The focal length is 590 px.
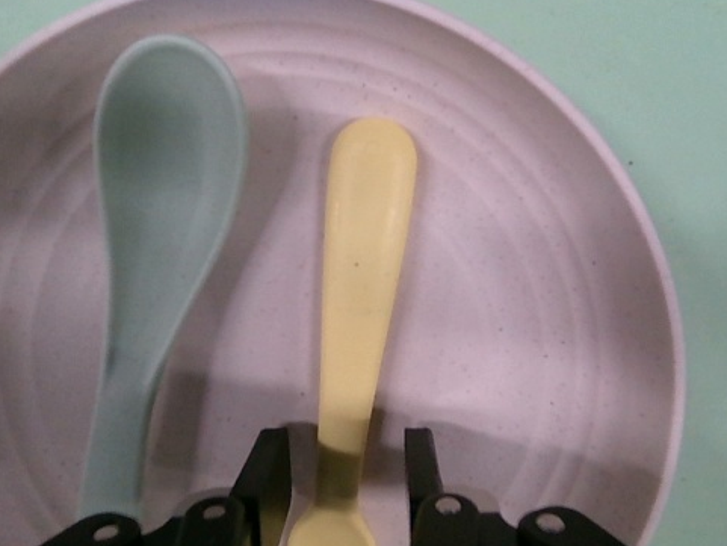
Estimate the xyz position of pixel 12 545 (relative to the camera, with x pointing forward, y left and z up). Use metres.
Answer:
(0.166, 0.096, -0.075)

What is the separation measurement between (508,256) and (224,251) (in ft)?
0.25

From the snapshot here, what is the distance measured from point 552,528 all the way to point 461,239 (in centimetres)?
7.4

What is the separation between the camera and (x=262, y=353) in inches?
6.38

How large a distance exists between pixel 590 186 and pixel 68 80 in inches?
4.94

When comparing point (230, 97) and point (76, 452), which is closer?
point (230, 97)

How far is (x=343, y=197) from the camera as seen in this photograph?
0.14m

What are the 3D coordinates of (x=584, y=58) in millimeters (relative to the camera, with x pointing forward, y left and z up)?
(149, -58, 56)

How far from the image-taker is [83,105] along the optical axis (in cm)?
14.2

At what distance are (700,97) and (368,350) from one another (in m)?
0.11

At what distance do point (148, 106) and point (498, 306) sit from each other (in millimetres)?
101

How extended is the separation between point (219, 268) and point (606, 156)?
3.95 inches

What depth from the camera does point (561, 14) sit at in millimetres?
147

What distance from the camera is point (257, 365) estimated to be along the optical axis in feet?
0.53

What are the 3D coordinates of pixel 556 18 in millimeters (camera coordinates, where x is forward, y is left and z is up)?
(148, -51, 66)

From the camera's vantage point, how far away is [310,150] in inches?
5.97

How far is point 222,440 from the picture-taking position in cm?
16.7

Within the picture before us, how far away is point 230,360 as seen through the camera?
16.3cm

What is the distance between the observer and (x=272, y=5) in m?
0.13

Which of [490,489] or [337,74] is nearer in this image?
[337,74]
